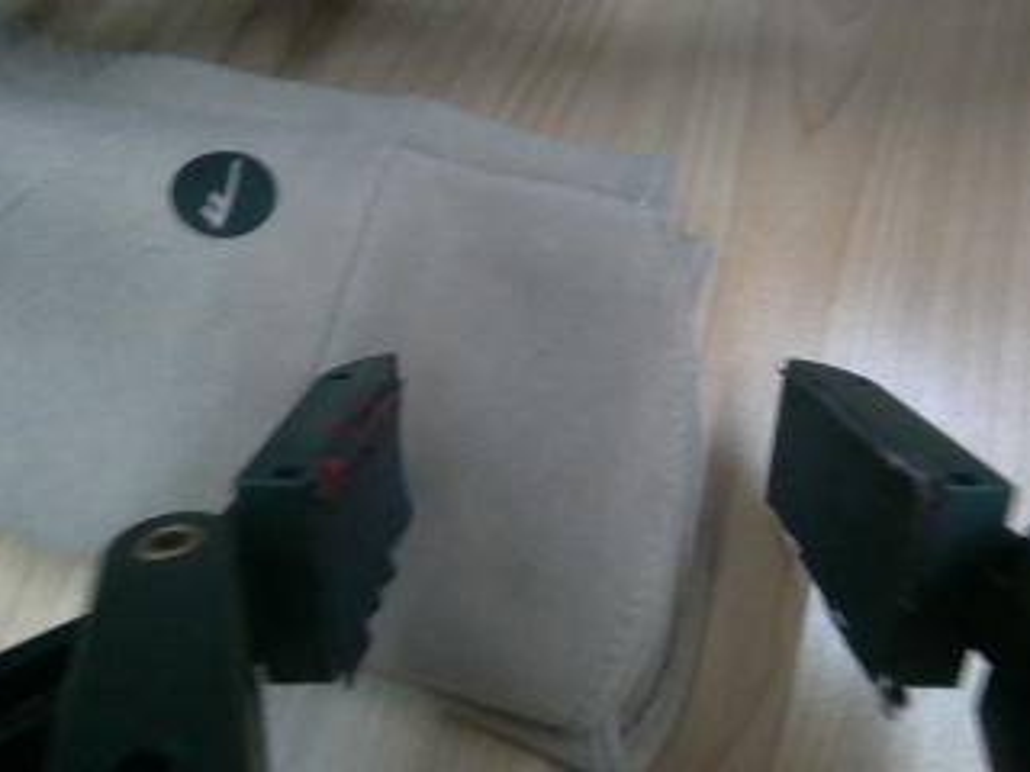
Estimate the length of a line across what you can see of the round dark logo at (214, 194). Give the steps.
Real size: about 1.5 cm
Opposite edges: (175, 194), (275, 194)
Size in the image = 275 - 175 = 100 px
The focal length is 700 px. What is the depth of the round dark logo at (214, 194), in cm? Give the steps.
Depth = focal length * real size / size in the image = 700 * 1.5 / 100 = 10.5 cm
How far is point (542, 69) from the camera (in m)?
0.149
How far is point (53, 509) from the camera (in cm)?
10.1
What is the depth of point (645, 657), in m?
0.103
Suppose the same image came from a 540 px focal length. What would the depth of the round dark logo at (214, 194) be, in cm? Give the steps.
Depth = focal length * real size / size in the image = 540 * 1.5 / 100 = 8.1 cm
